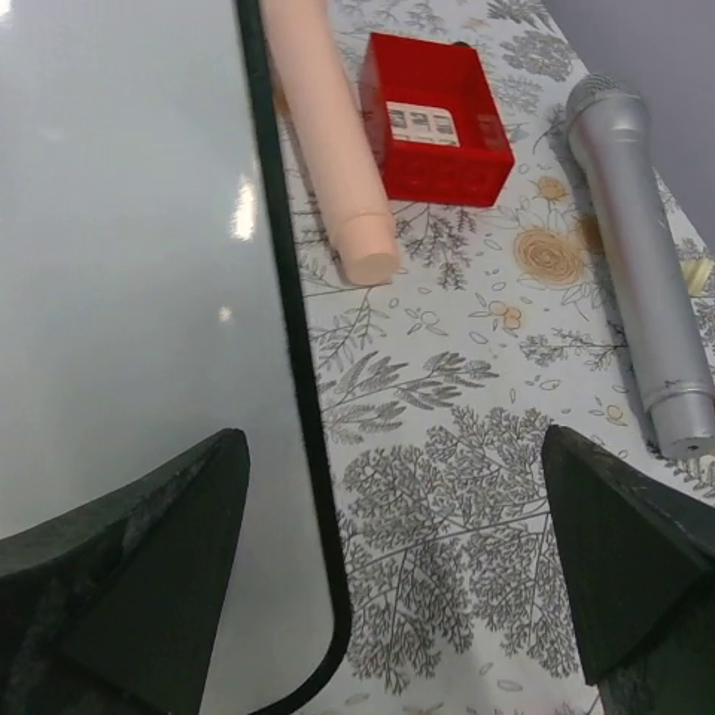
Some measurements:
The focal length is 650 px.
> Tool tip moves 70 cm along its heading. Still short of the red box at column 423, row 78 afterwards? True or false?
False.
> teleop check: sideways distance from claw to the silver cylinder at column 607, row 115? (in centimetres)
11.6 cm to the right.
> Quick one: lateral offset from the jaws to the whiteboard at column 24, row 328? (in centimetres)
7.3 cm to the left.
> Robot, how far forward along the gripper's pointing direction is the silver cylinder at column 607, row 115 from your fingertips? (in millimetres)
250 mm.
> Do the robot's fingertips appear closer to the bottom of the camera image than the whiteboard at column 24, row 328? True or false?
True.
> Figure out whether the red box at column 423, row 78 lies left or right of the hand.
Right.
